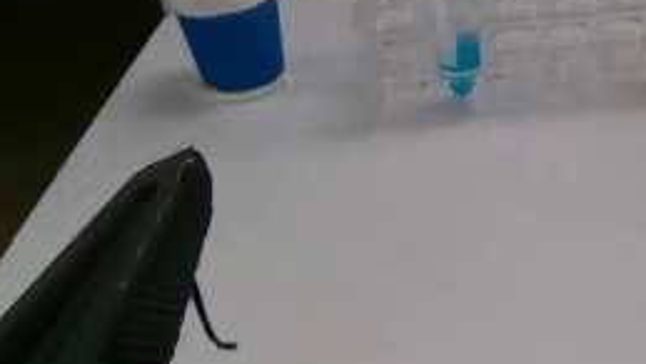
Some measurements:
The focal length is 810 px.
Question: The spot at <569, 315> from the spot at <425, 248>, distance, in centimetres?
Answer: 8.9cm

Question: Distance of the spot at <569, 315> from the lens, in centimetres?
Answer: 36.1cm

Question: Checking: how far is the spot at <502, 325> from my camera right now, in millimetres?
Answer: 365mm

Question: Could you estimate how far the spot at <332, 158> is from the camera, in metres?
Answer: 0.508m

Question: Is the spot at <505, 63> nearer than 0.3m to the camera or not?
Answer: no

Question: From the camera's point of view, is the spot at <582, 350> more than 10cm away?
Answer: yes

